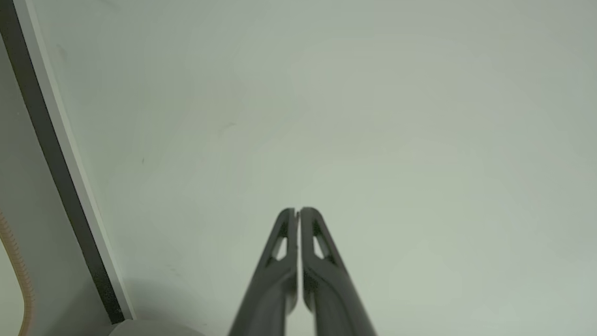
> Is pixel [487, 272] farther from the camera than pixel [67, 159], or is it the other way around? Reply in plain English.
Looks like pixel [487, 272].
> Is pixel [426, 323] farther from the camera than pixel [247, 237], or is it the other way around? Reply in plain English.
Looks like pixel [426, 323].
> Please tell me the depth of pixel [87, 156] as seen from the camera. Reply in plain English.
The depth is 623 millimeters.
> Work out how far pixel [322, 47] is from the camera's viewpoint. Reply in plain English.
Pixel [322, 47] sits about 544 millimeters away.
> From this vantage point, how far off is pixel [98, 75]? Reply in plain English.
It's about 557 millimeters away.
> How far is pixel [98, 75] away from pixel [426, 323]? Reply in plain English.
About 938 millimeters, straight-line.
